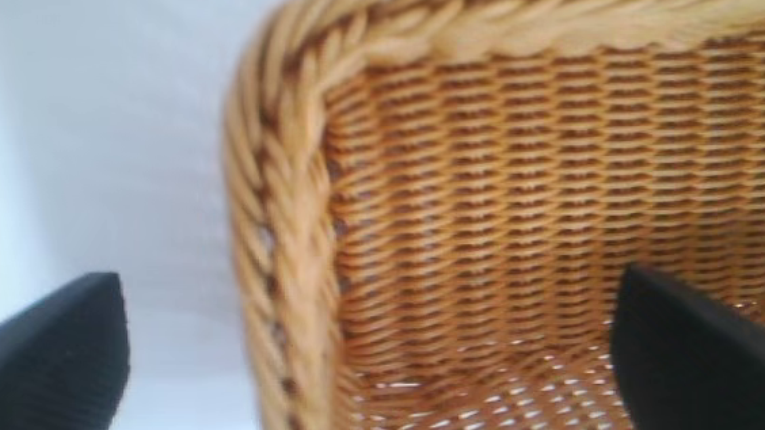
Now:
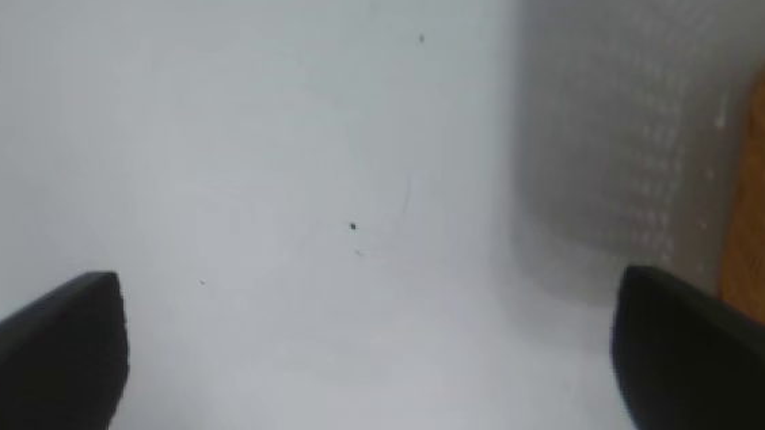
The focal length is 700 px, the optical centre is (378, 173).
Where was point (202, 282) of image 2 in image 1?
out of view
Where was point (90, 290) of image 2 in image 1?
on the gripper
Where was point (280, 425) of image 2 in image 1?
out of view
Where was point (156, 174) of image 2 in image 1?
out of view
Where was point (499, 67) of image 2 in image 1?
out of view
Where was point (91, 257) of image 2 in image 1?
out of view
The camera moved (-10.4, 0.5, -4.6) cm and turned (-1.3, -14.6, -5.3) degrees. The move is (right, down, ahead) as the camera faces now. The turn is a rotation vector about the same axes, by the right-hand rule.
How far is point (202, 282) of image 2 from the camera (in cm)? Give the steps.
Same point in image 1: out of view, so can't triangulate
Estimated depth ≈ 29.1 cm
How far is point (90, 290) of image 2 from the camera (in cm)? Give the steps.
Same point in image 1: it moves with the camera, so can't triangulate
Estimated depth ≈ 10.9 cm
